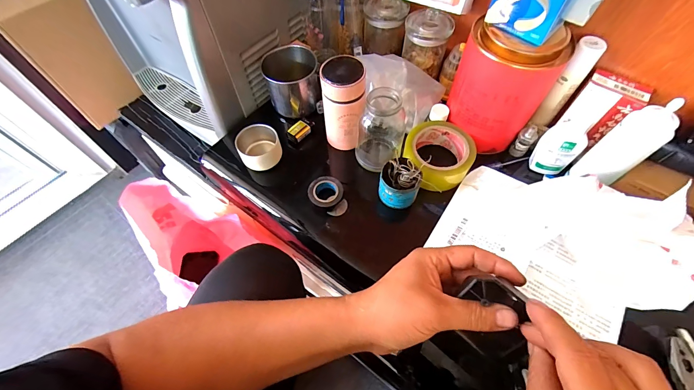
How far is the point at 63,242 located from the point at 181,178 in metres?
0.391

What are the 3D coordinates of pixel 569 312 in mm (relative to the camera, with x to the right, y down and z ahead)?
(279, 147, 394)

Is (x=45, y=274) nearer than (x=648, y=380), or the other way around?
(x=648, y=380)

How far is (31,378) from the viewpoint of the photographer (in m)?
0.221

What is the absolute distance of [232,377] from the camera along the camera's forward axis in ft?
0.879

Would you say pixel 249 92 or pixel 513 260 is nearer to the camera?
pixel 513 260

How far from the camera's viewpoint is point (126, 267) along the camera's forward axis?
866 mm

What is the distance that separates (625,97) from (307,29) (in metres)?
0.486

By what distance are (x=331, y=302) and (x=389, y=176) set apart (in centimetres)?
23.9

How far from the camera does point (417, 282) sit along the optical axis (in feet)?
0.850

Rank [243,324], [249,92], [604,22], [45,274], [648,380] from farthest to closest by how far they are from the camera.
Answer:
[45,274] → [249,92] → [604,22] → [243,324] → [648,380]

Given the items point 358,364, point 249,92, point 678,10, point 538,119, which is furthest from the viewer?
point 358,364

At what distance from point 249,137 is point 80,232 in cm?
78.5

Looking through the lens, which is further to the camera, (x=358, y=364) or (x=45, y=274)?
(x=45, y=274)

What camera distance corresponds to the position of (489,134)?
0.478 m

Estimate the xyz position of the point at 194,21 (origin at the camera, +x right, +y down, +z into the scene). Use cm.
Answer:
(-19.9, -22.8, 41.1)

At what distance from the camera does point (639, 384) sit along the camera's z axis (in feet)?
0.587

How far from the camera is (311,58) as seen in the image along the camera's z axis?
1.776 ft

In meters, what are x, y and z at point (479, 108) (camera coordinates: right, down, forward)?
(0.190, -0.124, 0.450)

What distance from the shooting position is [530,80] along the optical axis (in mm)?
401

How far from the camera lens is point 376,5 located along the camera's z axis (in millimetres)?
532

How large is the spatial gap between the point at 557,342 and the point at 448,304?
0.073 metres

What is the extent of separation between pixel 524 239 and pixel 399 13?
41.6 cm
